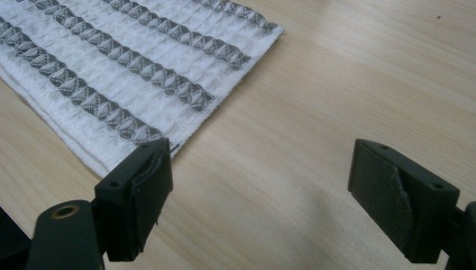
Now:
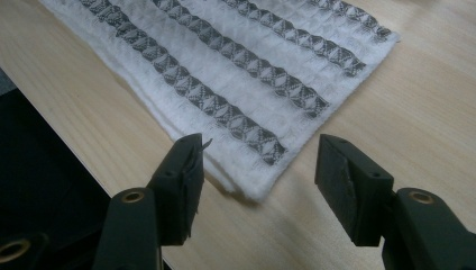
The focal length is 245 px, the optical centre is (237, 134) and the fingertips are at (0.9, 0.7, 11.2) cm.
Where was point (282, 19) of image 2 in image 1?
[178, 24]
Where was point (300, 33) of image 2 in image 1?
[194, 35]
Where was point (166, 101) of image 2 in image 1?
[61, 112]
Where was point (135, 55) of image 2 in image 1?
[33, 72]
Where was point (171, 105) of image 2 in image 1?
[66, 115]
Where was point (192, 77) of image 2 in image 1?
[89, 87]
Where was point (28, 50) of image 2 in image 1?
out of view
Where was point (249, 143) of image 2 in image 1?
[136, 141]
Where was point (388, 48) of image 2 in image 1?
[272, 40]
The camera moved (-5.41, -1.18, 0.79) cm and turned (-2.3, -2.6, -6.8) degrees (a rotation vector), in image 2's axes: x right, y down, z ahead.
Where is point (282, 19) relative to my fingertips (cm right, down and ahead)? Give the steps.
Same point in image 1: (178, 24)
Lens distortion: small
Without the rotation = (178, 24) rotated by (2.3, 2.6, 6.8) degrees = (203, 7)
Disparity in x = 203 - 282 = -79 px
Pixels from centre = 203 - 237 = -34 px
Depth = (focal length * move right - pixels from centre * move ahead) / disparity = (245 * (-5.41) - (-34) * 0.79) / (-79) = (-1325.45 - (-26.86)) / (-79) = -1298.59 / (-79) = 16.4 cm
Right of the camera = (x - centre x) * depth / focal length = (282 - 237) * 16.4 / 245 = 3.0 cm
Down from the camera = (y - centre y) * depth / focal length = (19 - 134) * 16.4 / 245 = -7.7 cm
Offset = (right, down, depth) - fingertips = (3.0, -7.7, 16.4) - (0.9, 0.7, 11.2) = (2.1, -8.4, 5.2) cm
Between the fingers? no
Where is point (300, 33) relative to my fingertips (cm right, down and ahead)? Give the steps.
Same point in image 1: (194, 35)
Lens distortion: small
Without the rotation = (194, 35) rotated by (2.3, 2.6, 6.8) degrees = (217, 20)
Disparity in x = 217 - 300 = -83 px
Pixels from centre = 217 - 237 = -20 px
Depth = (focal length * move right - pixels from centre * move ahead) / disparity = (245 * (-5.41) - (-20) * 0.79) / (-83) = (-1325.45 - (-15.8)) / (-83) = -1309.65 / (-83) = 15.8 cm
Right of the camera = (x - centre x) * depth / focal length = (300 - 237) * 15.8 / 245 = 4.1 cm
Down from the camera = (y - centre y) * depth / focal length = (33 - 134) * 15.8 / 245 = -6.5 cm
Offset = (right, down, depth) - fingertips = (4.1, -6.5, 15.8) - (0.9, 0.7, 11.2) = (3.2, -7.2, 4.6) cm
Between the fingers? no
